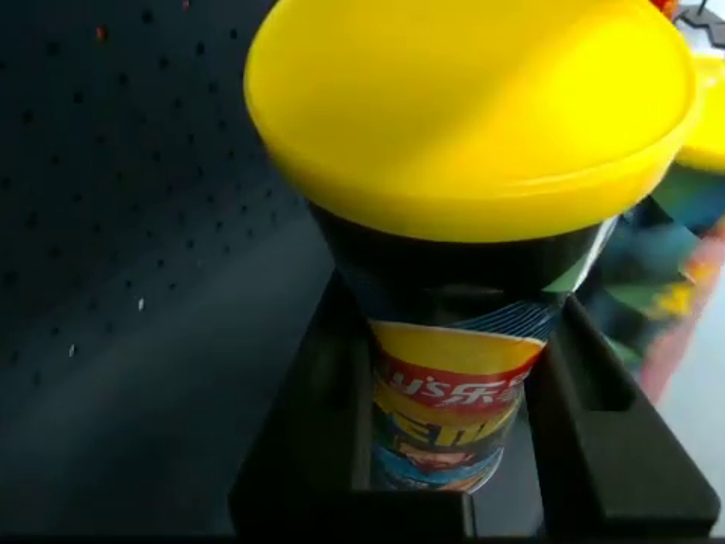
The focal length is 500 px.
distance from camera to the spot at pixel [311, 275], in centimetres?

About 39.4 centimetres.

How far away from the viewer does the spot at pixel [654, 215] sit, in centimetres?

16.7 centimetres or so.

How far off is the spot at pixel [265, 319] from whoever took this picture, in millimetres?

I'd estimate 367 millimetres.

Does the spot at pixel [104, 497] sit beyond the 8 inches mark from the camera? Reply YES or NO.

YES

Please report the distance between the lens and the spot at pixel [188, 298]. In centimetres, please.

The depth is 38.8 centimetres.

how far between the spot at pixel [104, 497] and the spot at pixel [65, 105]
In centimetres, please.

They're about 21.7 centimetres apart.

